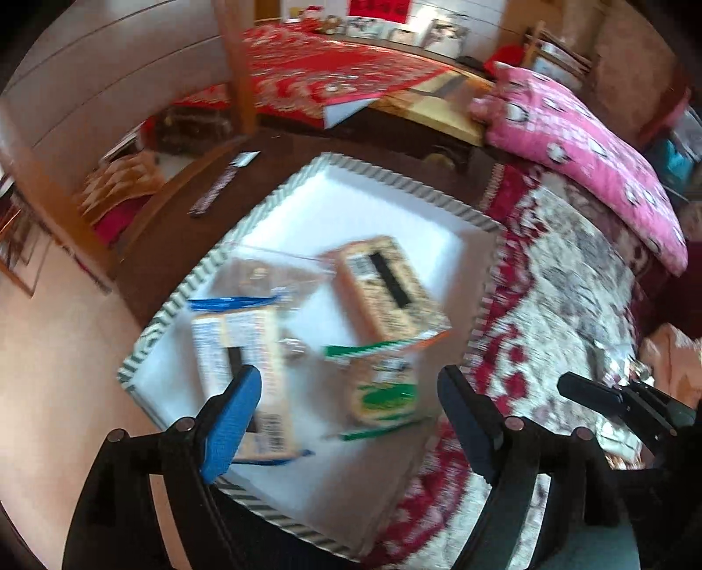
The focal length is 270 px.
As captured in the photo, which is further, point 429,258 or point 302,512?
point 429,258

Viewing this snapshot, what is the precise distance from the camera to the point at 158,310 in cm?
22.5

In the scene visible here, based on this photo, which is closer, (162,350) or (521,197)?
(162,350)

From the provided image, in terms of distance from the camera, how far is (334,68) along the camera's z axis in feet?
1.92

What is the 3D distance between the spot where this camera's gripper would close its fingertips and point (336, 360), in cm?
5.0

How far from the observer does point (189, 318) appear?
0.21 metres

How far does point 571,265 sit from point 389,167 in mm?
318

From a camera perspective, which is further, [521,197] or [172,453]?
[521,197]

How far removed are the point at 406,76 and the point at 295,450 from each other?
0.90 meters

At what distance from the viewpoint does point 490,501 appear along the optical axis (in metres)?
0.04

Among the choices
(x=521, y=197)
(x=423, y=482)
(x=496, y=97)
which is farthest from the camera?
(x=496, y=97)

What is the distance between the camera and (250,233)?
24.8 cm

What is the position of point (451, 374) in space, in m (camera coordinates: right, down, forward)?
(0.041, 0.033, 0.101)

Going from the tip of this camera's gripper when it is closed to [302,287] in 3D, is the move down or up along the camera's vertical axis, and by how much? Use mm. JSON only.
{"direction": "up", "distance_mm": 40}

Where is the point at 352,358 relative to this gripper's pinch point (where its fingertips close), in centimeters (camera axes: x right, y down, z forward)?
(0.2, 0.8, 4.9)

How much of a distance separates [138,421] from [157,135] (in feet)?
4.84

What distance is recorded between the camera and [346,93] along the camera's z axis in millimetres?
467

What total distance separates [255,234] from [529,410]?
327 mm

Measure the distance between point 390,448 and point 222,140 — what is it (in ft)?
3.45

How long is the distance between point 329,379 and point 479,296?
15.3 centimetres

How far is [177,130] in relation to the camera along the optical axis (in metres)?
0.86

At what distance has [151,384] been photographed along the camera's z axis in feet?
0.58

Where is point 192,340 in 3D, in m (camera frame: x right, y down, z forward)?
(-0.136, 0.039, 0.202)

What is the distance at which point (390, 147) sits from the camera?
0.58 meters

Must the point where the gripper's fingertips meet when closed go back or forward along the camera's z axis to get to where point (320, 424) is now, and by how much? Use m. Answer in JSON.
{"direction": "forward", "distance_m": 0.054}

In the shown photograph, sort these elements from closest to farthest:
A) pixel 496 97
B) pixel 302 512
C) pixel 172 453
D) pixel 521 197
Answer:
pixel 172 453 < pixel 302 512 < pixel 521 197 < pixel 496 97

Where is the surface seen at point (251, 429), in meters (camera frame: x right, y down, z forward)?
(-0.066, 0.090, 0.156)
